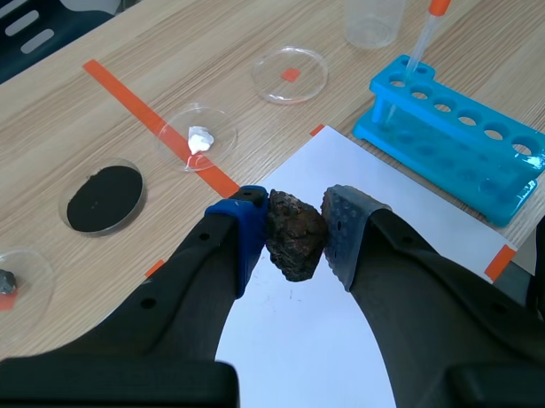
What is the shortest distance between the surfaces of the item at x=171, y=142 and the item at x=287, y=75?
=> around 5 centimetres
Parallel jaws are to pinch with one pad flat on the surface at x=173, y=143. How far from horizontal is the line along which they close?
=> around 90°
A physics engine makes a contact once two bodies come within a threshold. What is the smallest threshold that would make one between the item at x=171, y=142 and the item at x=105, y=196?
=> around 3 centimetres
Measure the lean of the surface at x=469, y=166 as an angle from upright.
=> around 87°
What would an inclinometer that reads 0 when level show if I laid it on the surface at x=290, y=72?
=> around 1°
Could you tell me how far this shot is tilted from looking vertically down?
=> around 30°
